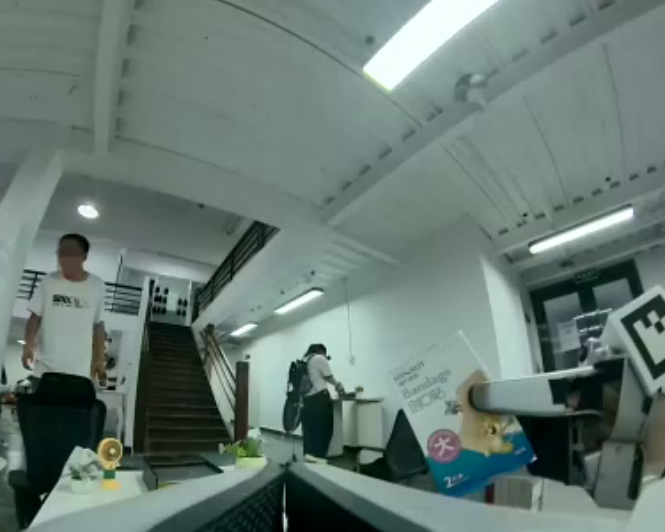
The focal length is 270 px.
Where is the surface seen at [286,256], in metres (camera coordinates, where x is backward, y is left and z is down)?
(-3.359, 0.570, -0.132)

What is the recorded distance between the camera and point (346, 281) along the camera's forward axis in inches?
163.20

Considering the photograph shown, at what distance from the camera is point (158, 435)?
2532 mm

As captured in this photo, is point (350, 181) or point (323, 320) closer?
point (350, 181)

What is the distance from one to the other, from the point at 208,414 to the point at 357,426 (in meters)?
2.380

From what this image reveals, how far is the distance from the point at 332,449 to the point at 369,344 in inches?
56.80

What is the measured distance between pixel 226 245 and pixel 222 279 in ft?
9.030

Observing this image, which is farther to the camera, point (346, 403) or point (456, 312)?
point (346, 403)

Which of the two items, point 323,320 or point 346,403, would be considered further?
point 323,320

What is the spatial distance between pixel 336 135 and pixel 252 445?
6.960 ft

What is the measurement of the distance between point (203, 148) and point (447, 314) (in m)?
2.799

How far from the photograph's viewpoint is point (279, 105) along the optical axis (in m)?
1.800

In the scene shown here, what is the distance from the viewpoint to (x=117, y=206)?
5.694 metres

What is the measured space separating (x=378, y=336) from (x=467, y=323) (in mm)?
1155

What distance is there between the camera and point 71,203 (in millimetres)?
4939

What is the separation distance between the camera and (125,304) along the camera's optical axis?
5.901 meters

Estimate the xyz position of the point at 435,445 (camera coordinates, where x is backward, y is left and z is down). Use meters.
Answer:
(-0.205, -0.101, 0.157)

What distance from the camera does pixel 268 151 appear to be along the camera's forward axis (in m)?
2.140

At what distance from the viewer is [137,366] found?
2.555 metres

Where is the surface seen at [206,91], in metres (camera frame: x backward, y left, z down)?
(-1.601, 0.775, -1.213)

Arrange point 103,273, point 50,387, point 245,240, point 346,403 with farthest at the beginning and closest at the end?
point 103,273 > point 245,240 > point 346,403 > point 50,387

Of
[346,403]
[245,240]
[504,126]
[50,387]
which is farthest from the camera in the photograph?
[245,240]

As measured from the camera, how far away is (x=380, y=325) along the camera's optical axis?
343.0 centimetres
